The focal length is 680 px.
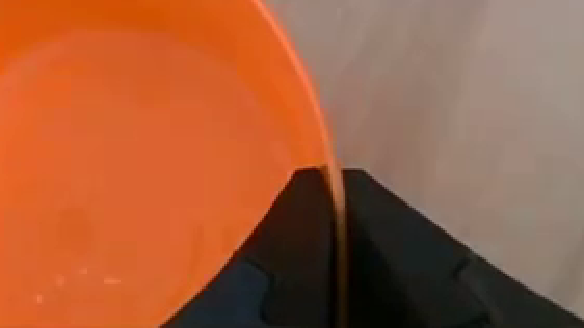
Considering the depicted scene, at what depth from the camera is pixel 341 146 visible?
1.037ft

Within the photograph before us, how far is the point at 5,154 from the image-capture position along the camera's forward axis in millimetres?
164

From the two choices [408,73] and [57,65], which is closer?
[57,65]

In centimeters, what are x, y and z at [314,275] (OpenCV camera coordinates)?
(0.2, 1.1, 7.2)

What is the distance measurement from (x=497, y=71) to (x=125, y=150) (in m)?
0.195

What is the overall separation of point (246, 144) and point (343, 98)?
0.170 meters

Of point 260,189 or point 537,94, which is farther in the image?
point 537,94

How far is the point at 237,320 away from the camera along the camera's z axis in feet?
0.208

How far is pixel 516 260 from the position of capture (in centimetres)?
29.3

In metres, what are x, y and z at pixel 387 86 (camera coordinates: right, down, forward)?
(0.044, -0.036, 0.311)

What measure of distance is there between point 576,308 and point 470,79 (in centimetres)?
10.4

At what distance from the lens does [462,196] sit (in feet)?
0.984

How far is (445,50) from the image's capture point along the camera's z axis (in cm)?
30.4

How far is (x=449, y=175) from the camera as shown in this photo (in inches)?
11.88

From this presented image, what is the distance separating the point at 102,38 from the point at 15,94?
0.087 ft

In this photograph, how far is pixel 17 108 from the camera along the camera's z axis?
0.163 meters

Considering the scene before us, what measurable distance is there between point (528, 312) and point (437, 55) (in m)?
0.253

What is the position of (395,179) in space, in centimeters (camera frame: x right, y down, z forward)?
(4.7, 0.6, 30.8)

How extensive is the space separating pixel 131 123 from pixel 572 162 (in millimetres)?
204

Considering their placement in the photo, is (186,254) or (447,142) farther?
(447,142)

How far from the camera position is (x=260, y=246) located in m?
0.079
